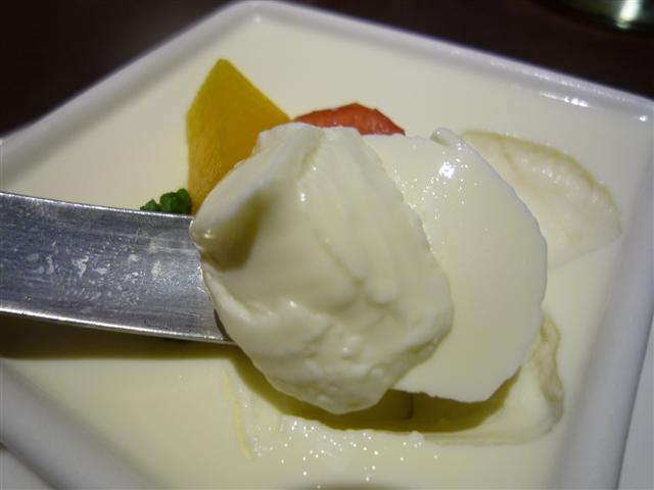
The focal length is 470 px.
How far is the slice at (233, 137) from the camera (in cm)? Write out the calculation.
Endpoints: (192, 211), (288, 117)
True size ~ 3.5 cm
Apparent size = sqrt((288 - 192)**2 + (211 - 117)**2) = 134 px
Distance from the camera = focal length * true size / apparent size = 470 * 3.5 / 134 = 12.3 cm
